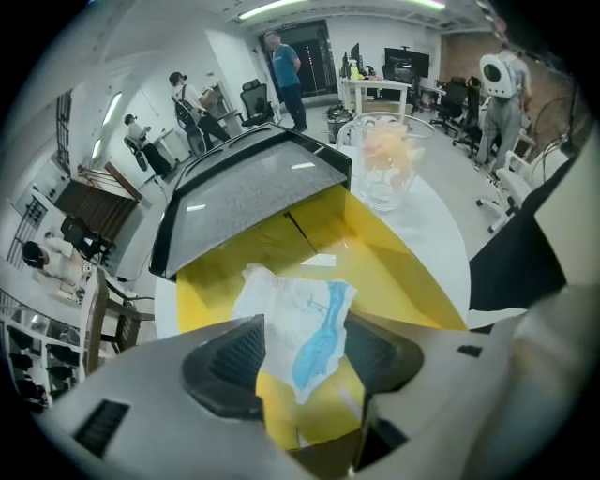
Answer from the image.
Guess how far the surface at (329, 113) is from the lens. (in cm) 133.0 centimetres
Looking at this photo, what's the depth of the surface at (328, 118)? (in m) 1.345 metres
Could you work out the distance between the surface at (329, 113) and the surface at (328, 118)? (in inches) 2.8 inches
